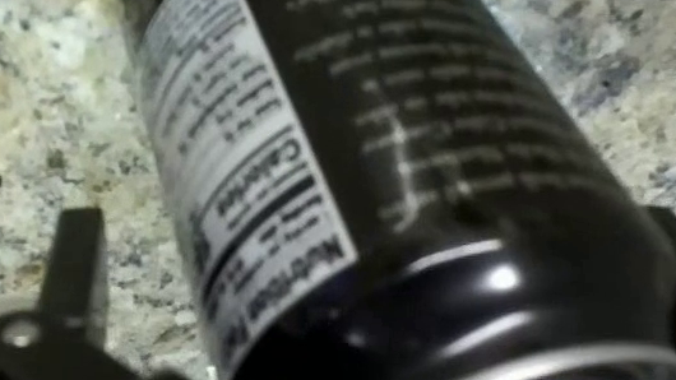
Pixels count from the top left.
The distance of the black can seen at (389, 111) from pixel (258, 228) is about 1.0 in.
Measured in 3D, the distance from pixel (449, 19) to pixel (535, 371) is 2.4 in.
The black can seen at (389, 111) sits 5.3 in from the camera.
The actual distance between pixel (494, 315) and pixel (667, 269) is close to 1.2 in.
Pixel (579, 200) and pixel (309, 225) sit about 1.4 in from each other.
